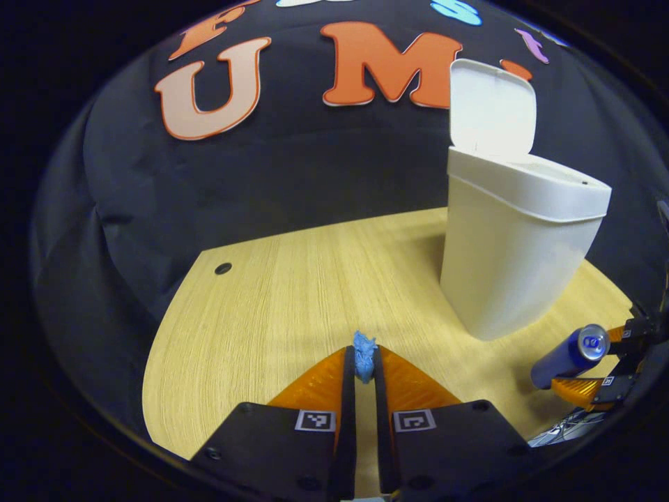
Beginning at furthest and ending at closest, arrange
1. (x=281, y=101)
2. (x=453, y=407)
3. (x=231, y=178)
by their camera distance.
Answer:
(x=231, y=178) → (x=281, y=101) → (x=453, y=407)

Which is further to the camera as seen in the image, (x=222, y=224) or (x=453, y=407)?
(x=222, y=224)

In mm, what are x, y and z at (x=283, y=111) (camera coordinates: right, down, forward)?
(-77, -220, 248)

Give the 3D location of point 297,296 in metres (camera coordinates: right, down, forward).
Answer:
(-0.055, 0.074, 0.311)

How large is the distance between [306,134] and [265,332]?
0.316 metres

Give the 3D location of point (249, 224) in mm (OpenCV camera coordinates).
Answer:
(-159, -55, 394)

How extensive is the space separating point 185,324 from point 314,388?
0.316m

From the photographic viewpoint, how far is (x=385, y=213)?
1.371 ft

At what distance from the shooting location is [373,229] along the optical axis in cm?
40.7

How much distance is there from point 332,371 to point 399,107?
36.8 cm

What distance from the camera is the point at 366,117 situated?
28.0cm

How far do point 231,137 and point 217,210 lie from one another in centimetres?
14.9

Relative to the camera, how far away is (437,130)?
0.278 meters

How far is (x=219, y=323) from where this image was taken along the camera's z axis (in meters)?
0.286

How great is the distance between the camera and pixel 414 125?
276 mm

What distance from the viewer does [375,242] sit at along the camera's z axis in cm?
37.8

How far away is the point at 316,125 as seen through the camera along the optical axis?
27.7cm

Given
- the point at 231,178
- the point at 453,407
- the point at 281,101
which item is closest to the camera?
the point at 453,407

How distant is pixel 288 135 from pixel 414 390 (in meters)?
0.345

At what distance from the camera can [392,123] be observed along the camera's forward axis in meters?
0.281

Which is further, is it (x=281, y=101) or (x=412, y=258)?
(x=412, y=258)

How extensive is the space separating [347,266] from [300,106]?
283 mm
